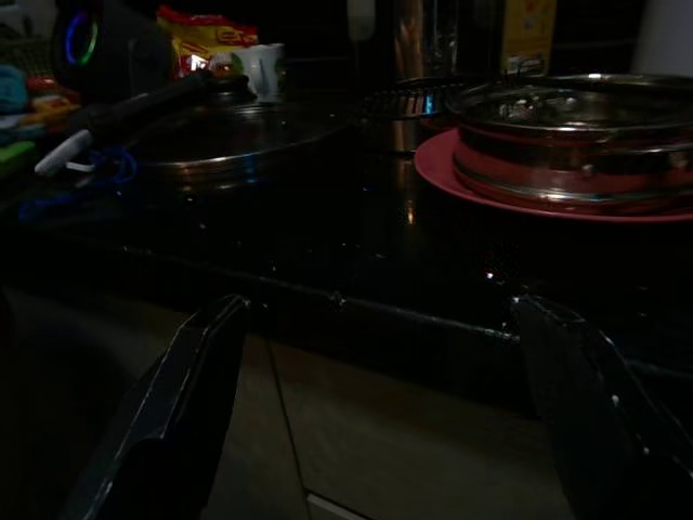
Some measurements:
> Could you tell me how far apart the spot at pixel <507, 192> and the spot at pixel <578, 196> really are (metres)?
Best guess: 0.036 m.
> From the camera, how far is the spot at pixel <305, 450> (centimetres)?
Roughly 31.2 cm from the viewpoint.
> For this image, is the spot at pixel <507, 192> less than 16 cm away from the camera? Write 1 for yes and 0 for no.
0
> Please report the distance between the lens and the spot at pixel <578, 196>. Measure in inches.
Around 8.6 in.
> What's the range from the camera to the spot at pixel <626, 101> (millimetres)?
Depth: 270 mm.
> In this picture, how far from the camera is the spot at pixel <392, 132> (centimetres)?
37.7 cm, roughly.
